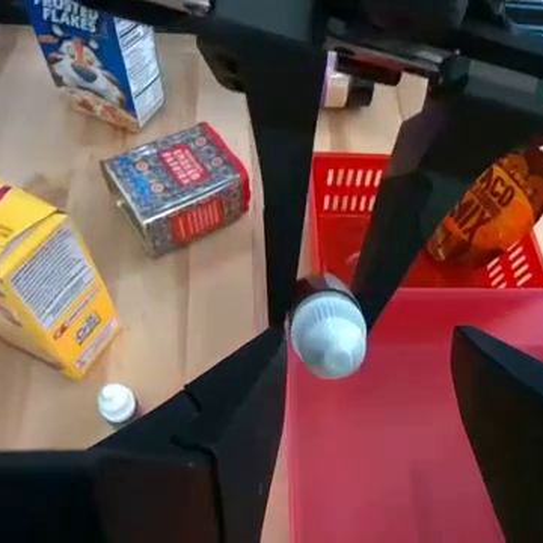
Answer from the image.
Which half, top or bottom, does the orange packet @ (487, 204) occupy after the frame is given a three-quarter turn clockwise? Top
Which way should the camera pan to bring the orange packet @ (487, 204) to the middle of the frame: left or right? Right
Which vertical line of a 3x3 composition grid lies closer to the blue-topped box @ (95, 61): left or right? Left
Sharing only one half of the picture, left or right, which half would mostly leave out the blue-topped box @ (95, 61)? Right
